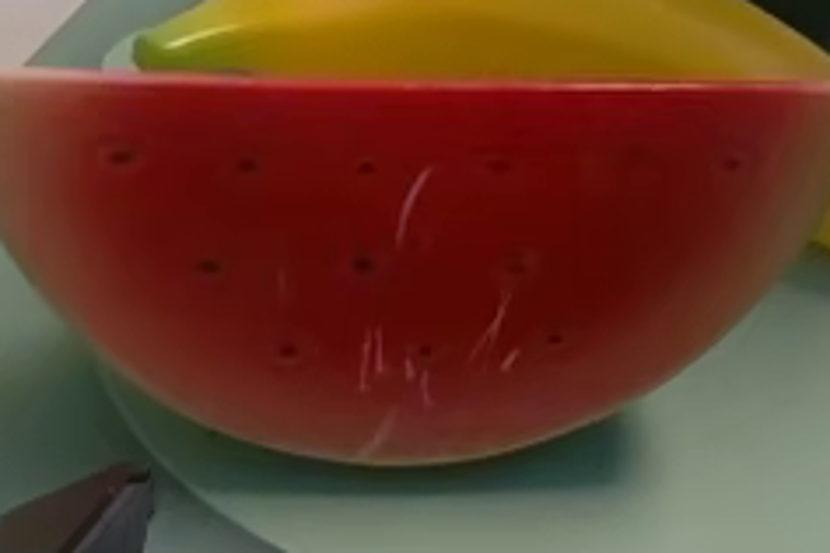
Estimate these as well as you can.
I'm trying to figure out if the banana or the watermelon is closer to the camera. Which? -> watermelon
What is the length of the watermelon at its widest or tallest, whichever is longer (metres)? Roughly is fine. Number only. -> 0.11
